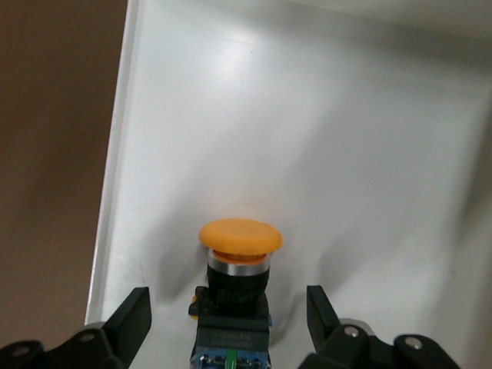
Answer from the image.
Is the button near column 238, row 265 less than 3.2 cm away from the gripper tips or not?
no
